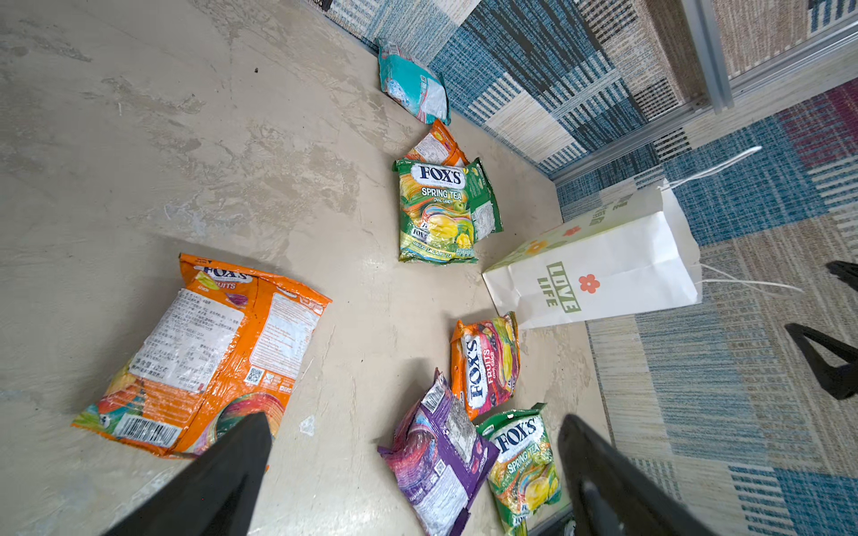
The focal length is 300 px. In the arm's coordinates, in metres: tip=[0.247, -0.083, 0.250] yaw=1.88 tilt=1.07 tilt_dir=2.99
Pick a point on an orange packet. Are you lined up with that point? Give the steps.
Orange packet: at (212, 369)
Going straight down, the gripper lands at: (244, 417)
Offset right in the picture ≈ -0.037 m
Offset up in the picture ≈ 0.032 m
Picture right, in the arm's axes = (cos(yaw), sin(yaw)) = (cos(1.88), sin(1.88)) = (-0.304, 0.953)
Picture up, in the arm's axes = (-sin(yaw), cos(yaw)) = (-0.953, -0.304)
Move = offset right × picture right + offset up × picture up = -0.037 × (-0.304, 0.953) + 0.032 × (-0.953, -0.304) = (-0.019, -0.045) m
New position = tip + move = (0.247, -0.083) + (-0.019, -0.045) = (0.228, -0.128) m
Length of the move = √((-0.019)² + (-0.045)²) = 0.049 m
Lined up (within 0.02 m)? 0.049 ≥ 0.02, so no
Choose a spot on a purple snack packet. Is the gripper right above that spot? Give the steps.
Purple snack packet: at (439, 458)
Going straight down, the gripper lands at: (244, 417)
Offset right in the picture ≈ 0.197 m
Offset up in the picture ≈ -0.041 m
Picture right, in the arm's axes = (cos(yaw), sin(yaw)) = (cos(1.88), sin(1.88)) = (-0.304, 0.953)
Picture up, in the arm's axes = (-sin(yaw), cos(yaw)) = (-0.953, -0.304)
Move = offset right × picture right + offset up × picture up = 0.197 × (-0.304, 0.953) + (-0.041) × (-0.953, -0.304) = (-0.021, 0.200) m
New position = tip + move = (0.247, -0.083) + (-0.021, 0.200) = (0.226, 0.117) m
Length of the move = √((-0.021)² + 0.200²) = 0.201 m
Lined up (within 0.02 m)? 0.201 ≥ 0.02, so no
